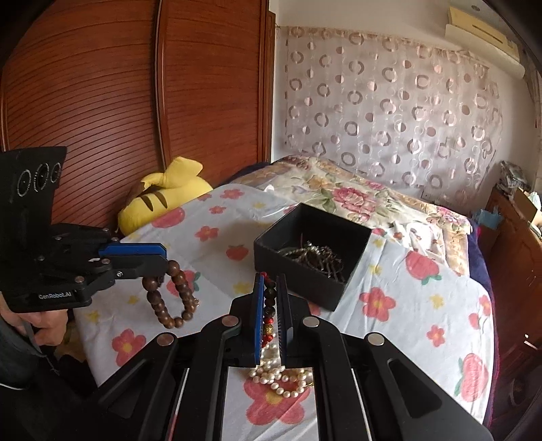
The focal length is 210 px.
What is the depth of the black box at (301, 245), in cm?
30.4
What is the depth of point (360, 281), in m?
0.282
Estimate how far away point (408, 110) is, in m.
1.334
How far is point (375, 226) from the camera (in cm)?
85.8
